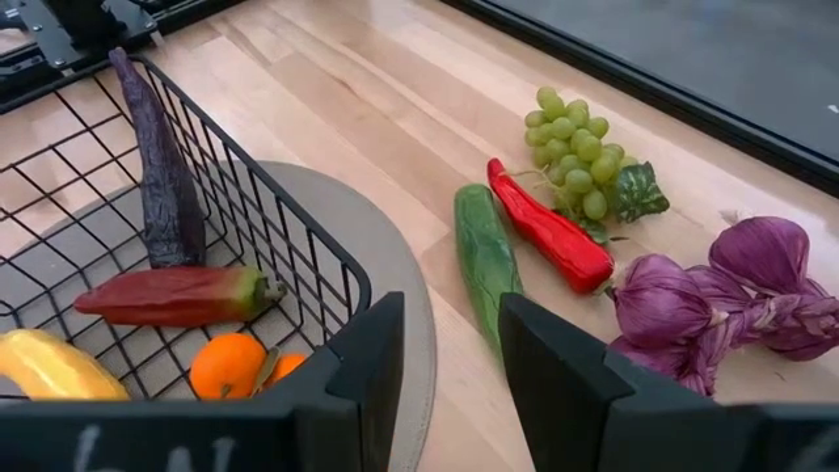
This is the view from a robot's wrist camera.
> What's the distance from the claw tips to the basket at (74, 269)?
379 mm.
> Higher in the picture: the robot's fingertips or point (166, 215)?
Point (166, 215).
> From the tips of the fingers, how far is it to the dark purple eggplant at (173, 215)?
263 mm.
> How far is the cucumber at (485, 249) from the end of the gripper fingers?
189 mm.
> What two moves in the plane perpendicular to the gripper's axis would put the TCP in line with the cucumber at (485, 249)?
Right: 35 mm; down: 58 mm.
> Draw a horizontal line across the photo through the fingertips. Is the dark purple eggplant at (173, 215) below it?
No.
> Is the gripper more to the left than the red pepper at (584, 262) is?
Yes.
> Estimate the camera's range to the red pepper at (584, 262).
291 mm.
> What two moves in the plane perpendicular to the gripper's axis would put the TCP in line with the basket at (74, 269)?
Left: 296 mm; down: 93 mm.
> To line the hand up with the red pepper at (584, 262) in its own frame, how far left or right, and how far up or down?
Right: 102 mm; down: 64 mm.
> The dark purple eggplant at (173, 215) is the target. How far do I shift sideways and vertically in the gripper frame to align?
Left: 183 mm; down: 36 mm.
